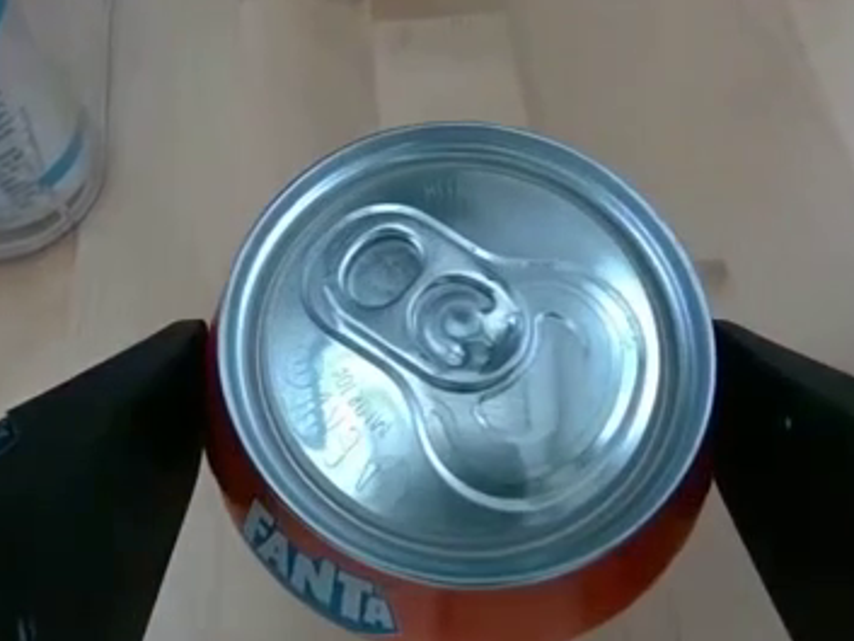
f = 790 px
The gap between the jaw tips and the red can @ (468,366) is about 2.1cm.
